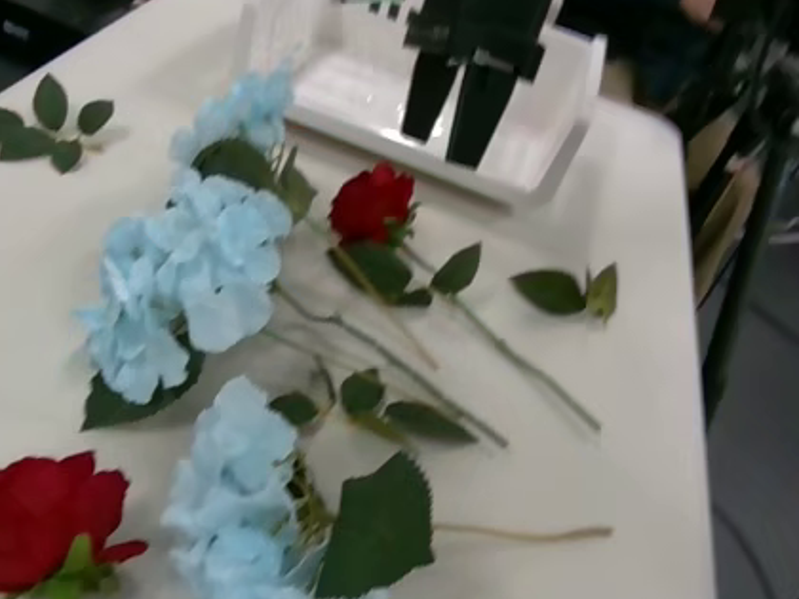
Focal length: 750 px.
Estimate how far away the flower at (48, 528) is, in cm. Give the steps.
True span ≈ 5.8 cm
Endpoints: (27, 459), (60, 567)
Span in pixels = sqrt((60 - 27)^2 + (567 - 459)^2) = 113 px
Distance = focal length * true span / span in pixels = 750 * 5.8 / 113 = 38.5 cm
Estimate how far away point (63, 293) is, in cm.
57.1
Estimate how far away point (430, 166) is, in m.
0.776
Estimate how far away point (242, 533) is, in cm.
37.6
